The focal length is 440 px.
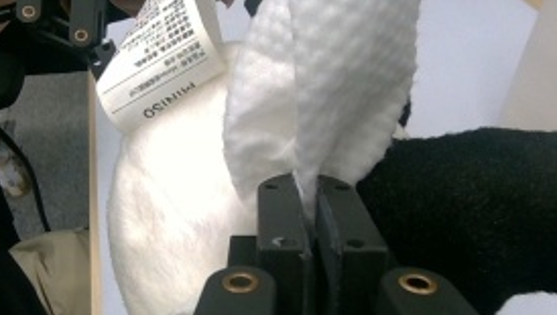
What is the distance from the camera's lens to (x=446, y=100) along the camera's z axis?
1.415 feet

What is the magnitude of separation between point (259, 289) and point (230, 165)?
5.4 centimetres

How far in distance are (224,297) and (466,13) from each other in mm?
556

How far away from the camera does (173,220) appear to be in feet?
0.44

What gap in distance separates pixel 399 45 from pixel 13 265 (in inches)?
18.15

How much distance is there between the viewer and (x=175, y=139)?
0.15 m

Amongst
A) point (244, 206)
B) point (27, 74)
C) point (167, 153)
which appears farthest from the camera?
point (27, 74)

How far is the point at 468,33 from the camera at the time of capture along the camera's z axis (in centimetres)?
50.7

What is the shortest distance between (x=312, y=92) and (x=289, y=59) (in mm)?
10

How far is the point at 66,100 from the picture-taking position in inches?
60.50

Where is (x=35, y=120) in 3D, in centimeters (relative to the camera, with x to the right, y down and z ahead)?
(-82.9, -12.5, 147.1)

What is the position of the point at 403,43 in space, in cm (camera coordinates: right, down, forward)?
(2.7, -2.4, 9.7)

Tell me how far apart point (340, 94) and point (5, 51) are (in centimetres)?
48.8

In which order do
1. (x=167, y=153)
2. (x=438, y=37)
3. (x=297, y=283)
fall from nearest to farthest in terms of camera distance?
(x=297, y=283) < (x=167, y=153) < (x=438, y=37)

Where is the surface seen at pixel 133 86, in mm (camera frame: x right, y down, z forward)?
(-54, -26, 161)

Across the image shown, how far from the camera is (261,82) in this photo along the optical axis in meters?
0.10

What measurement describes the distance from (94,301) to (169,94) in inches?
8.59

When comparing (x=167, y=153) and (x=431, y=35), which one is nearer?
(x=167, y=153)

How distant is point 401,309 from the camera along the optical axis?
64 mm

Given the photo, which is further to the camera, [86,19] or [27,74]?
[27,74]

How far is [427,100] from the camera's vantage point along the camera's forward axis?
43.2 centimetres

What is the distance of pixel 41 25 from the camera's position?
0.613 feet
